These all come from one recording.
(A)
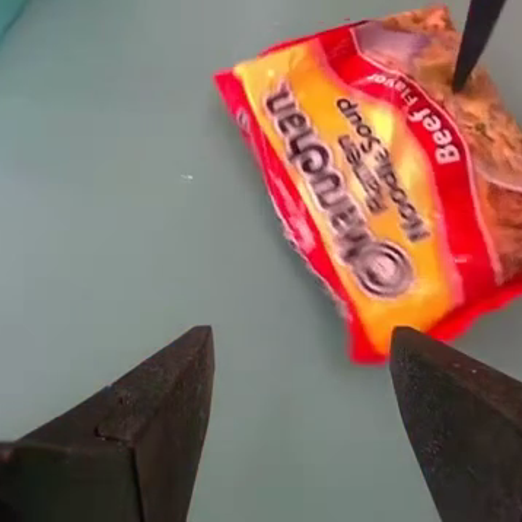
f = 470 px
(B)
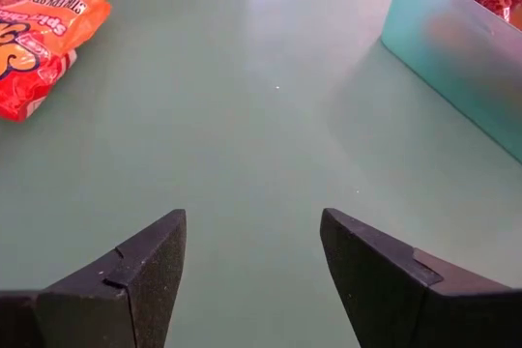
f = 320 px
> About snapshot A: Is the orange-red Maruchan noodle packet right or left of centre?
right
